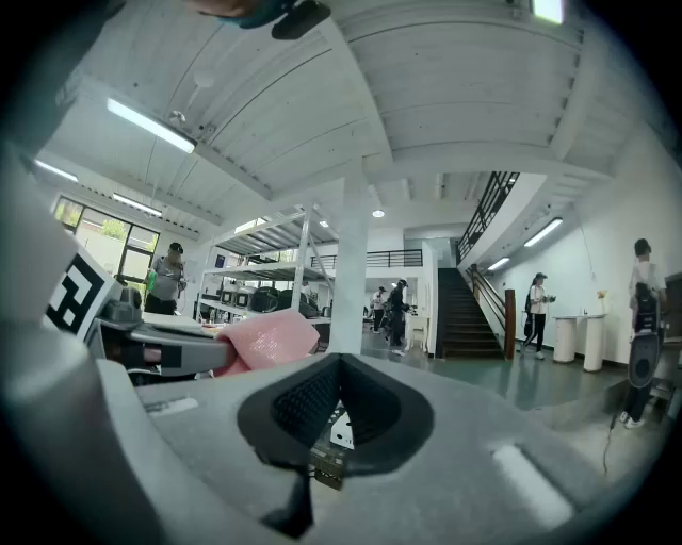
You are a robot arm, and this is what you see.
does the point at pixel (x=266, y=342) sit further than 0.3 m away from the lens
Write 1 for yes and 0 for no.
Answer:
0
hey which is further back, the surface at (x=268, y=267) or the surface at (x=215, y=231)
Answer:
The surface at (x=215, y=231).
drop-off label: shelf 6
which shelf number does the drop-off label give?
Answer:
shelf 6
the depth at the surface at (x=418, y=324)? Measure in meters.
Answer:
3.46 m.
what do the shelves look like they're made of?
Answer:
they look like they're made of metal.
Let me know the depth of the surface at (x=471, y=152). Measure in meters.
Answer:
1.16 m.
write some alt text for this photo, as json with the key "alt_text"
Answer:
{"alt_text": "fisheye view past a gripper into a white-walled indoor space with shelves, stairs and several people standing around"}
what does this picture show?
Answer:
it's a wide fisheye view from a gripper in a big bright room, with a pink item close by, metal shelving, a staircase and a few people in the background.
